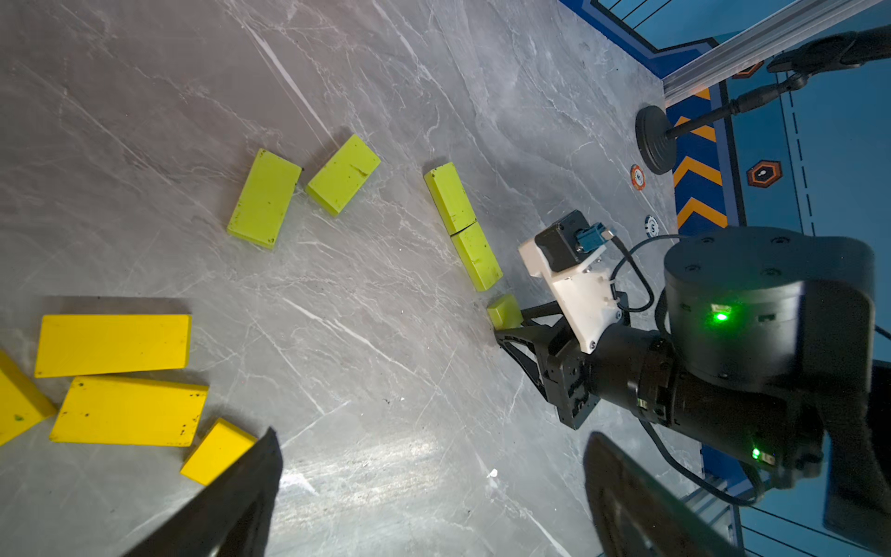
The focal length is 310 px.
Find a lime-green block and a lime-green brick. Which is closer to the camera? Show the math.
Lime-green block: at (258, 217), depth ≈ 21.3 cm
Lime-green brick: at (471, 244), depth ≈ 30.6 cm
Comparison: 21.3 < 30.6
Closer to the camera: lime-green block
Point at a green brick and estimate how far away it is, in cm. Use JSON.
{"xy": [443, 182], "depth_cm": 29.7}
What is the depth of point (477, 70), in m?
0.356
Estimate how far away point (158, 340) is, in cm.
18.0
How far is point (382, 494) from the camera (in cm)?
25.1
